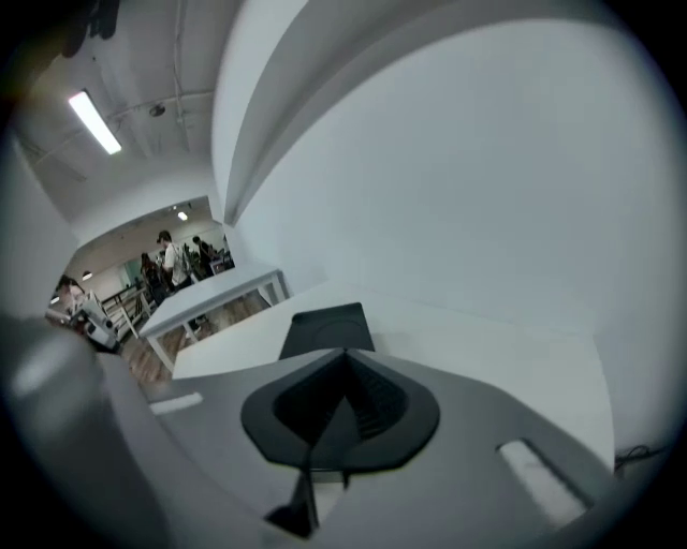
Q: Which is farther out, the box located at column 325, row 328 or pixel column 223, row 314? Reply in plain English.
A: Depth comparison of the box located at column 325, row 328 and pixel column 223, row 314: the farther is pixel column 223, row 314.
Q: What's the depth of pixel column 240, row 173 in this frame? Reply in plain English.
A: Judging by eye, pixel column 240, row 173 is 87cm from the camera.
Q: At what distance from the camera does pixel column 455, row 298 appear? Reply in plain English.
A: Along the camera's viewing axis, pixel column 455, row 298 is 30cm out.
Q: So which is further, pixel column 357, row 329 or pixel column 407, row 330? Reply in plain English.
A: Between pixel column 357, row 329 and pixel column 407, row 330, the object deeper in the scene is pixel column 407, row 330.
